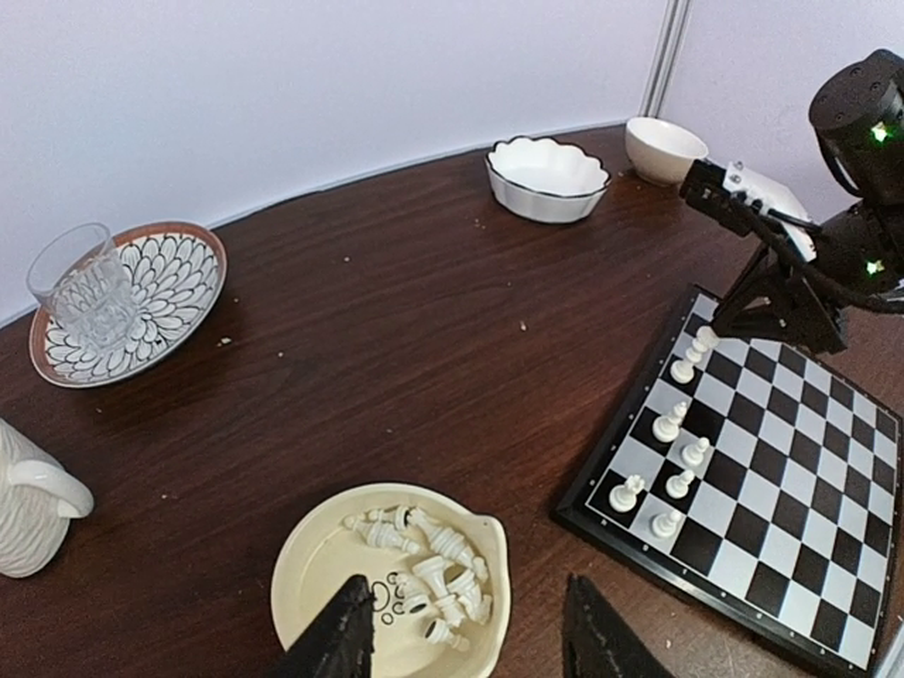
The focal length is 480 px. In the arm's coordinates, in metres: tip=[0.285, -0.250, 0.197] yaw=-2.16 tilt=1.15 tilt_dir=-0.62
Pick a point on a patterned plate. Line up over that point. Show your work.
Patterned plate: pixel (174, 260)
Going straight down, the gripper lands at: (448, 660)
Offset right in the image: about -0.283 m
Offset up in the image: about 0.312 m
Image right, in the arm's axes = (cos(yaw), sin(yaw)) = (cos(-2.16), sin(-2.16)) = (-0.556, -0.831)
Image up, in the arm's axes = (-sin(yaw), cos(yaw)) = (0.831, -0.556)
Move = offset right * image right + offset up * image up = -0.283 * (-0.556, -0.831) + 0.312 * (0.831, -0.556) = (0.417, 0.062) m
New position = tip + move = (0.285, -0.250) + (0.417, 0.062) = (0.702, -0.188) m
Distance to move = sqrt(0.417^2 + 0.062^2) = 0.422 m
Already lined up (within 0.02 m)? 0.422 >= 0.02, so no
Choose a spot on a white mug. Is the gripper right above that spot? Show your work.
White mug: pixel (61, 497)
Going straight down, the gripper lands at: (448, 660)
Offset right in the image: about -0.249 m
Offset up in the image: about 0.050 m
Image right, in the arm's axes = (cos(yaw), sin(yaw)) = (cos(-2.16), sin(-2.16)) = (-0.556, -0.831)
Image up, in the arm's axes = (-sin(yaw), cos(yaw)) = (0.831, -0.556)
Move = offset right * image right + offset up * image up = -0.249 * (-0.556, -0.831) + 0.050 * (0.831, -0.556) = (0.180, 0.179) m
New position = tip + move = (0.285, -0.250) + (0.180, 0.179) = (0.465, -0.071) m
Distance to move = sqrt(0.180^2 + 0.179^2) = 0.254 m
Lined up (within 0.02 m)? 0.254 >= 0.02, so no
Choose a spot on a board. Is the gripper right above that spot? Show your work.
Board: pixel (783, 543)
Going straight down, the gripper lands at: (448, 660)
Offset right in the image: about 0.232 m
Offset up in the image: about 0.055 m
Image right, in the arm's axes = (cos(yaw), sin(yaw)) = (cos(-2.16), sin(-2.16)) = (-0.556, -0.831)
Image up, in the arm's axes = (-sin(yaw), cos(yaw)) = (0.831, -0.556)
Move = offset right * image right + offset up * image up = 0.232 * (-0.556, -0.831) + 0.055 * (0.831, -0.556) = (-0.083, -0.223) m
New position = tip + move = (0.285, -0.250) + (-0.083, -0.223) = (0.202, -0.473) m
Distance to move = sqrt((-0.083)^2 + (-0.223)^2) = 0.238 m
Lined up (within 0.02 m)? 0.238 >= 0.02, so no
